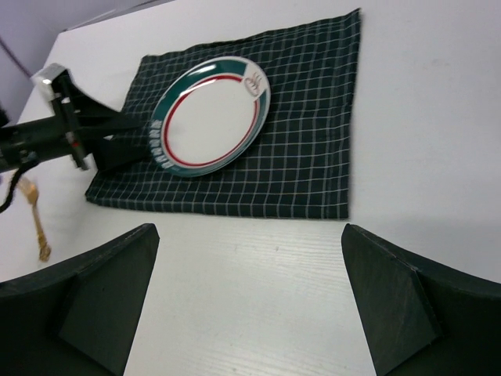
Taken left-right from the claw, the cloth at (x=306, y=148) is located 7.0 cm to the right.
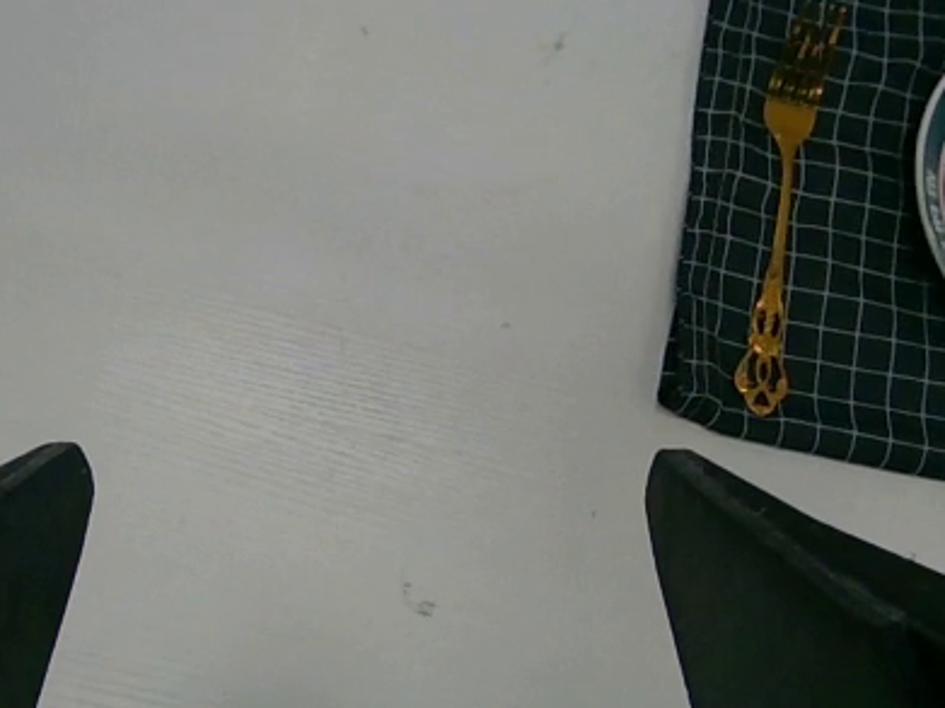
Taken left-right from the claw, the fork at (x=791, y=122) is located 19.2 cm to the right.
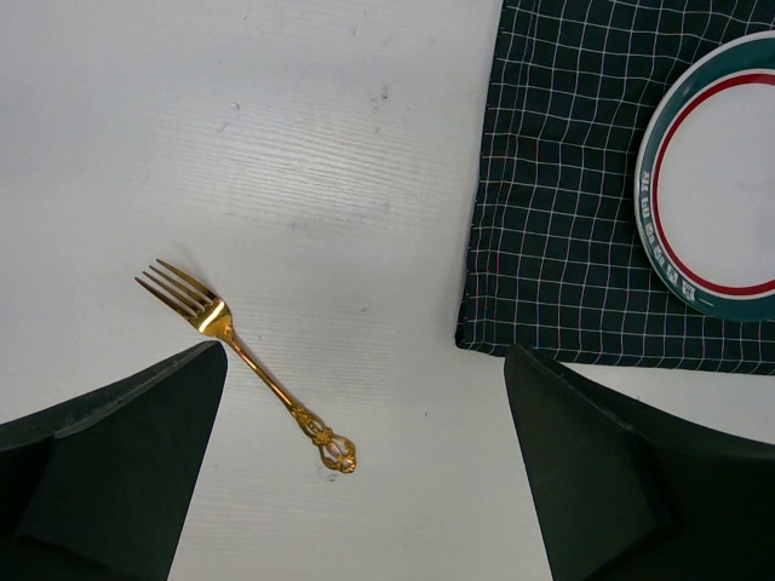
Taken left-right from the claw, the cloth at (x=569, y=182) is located 13.5 cm to the right.
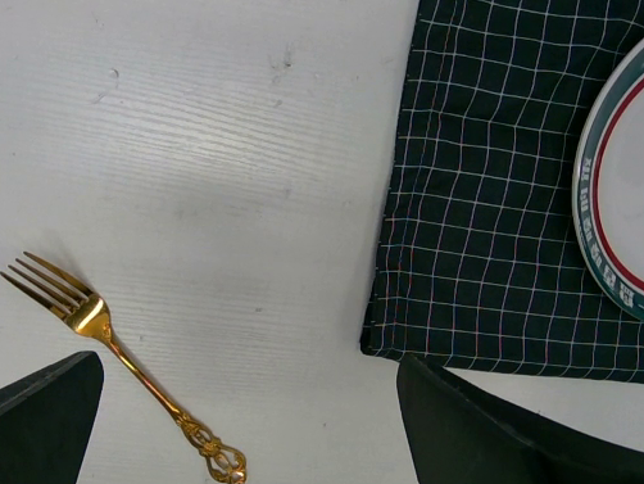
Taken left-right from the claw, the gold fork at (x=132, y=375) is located 8.1 cm to the left.
